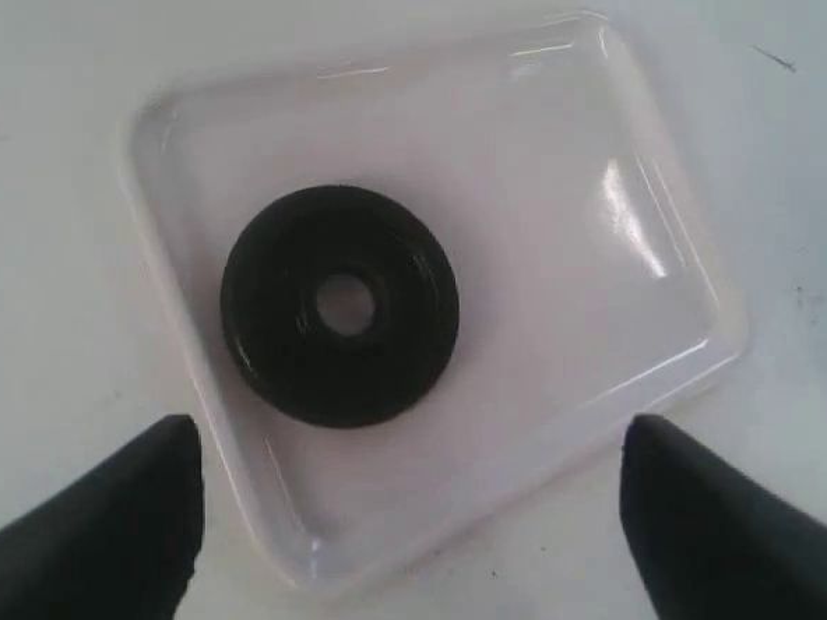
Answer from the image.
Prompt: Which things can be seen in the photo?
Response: A white tray, a black ring-shaped object, two dark gripper fingers and a pale surface.

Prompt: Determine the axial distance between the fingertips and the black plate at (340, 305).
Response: about 16 centimetres

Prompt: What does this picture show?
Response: A black ring-shaped object with a round hole in its centre lies in a shiny white tray on a pale surface, with two dark gripper fingers at the lower corners.

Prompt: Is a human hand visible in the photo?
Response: No, there isn't one.

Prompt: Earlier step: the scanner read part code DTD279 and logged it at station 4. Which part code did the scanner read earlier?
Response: The scanner read part code DTD279.

